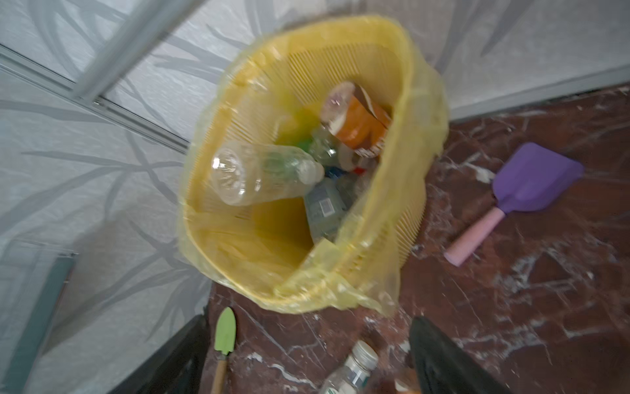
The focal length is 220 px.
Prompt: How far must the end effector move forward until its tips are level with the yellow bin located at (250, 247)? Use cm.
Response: Approximately 15.6 cm.

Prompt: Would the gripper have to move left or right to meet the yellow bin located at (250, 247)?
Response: Left.

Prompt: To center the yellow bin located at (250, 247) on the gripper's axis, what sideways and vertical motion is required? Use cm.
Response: Left: 6.6 cm, then down: 8.3 cm.

